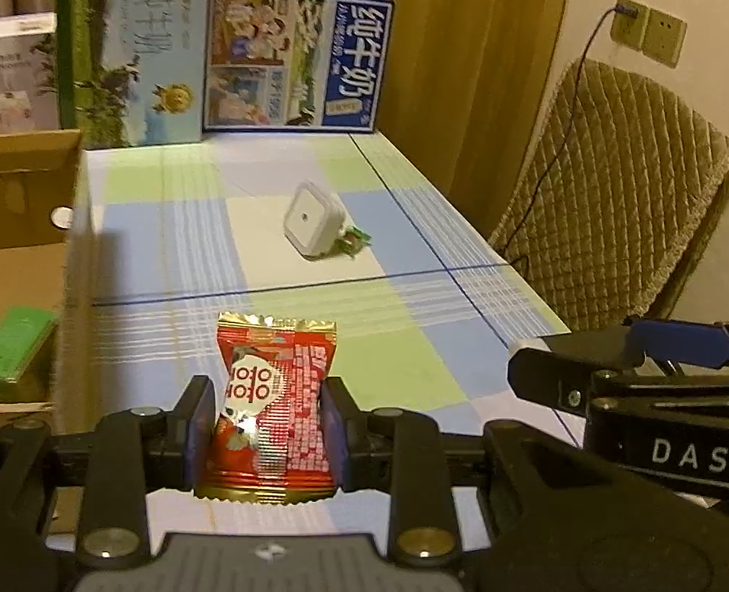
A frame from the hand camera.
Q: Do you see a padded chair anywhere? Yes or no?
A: Yes.
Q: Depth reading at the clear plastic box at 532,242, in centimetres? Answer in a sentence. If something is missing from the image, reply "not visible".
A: not visible
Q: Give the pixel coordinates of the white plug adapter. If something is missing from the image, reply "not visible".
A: 313,219
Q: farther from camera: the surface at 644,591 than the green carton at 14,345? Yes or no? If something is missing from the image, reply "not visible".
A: No.
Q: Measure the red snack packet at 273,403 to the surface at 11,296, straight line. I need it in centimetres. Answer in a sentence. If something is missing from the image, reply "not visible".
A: Going straight from the red snack packet at 273,403 to the surface at 11,296 covers 41.1 cm.
